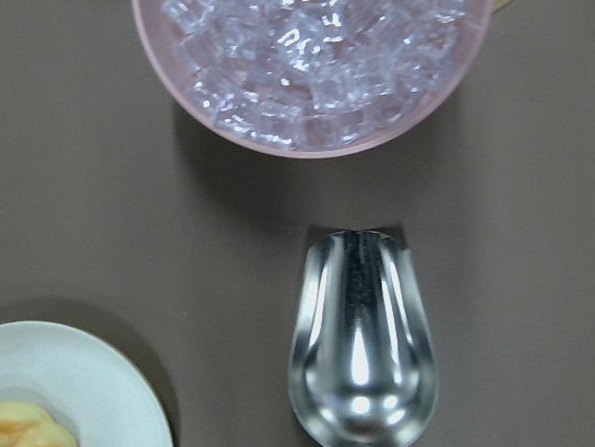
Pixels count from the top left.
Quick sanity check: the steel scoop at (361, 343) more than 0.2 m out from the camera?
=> Yes
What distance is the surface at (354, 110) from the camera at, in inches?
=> 11.7 in from the camera.
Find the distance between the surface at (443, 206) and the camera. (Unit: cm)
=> Its depth is about 36.3 cm.
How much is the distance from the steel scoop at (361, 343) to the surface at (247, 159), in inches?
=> Looks like 6.1 in.
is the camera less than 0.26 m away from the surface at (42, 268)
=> No
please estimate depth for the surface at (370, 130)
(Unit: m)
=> Depth: 0.289 m.
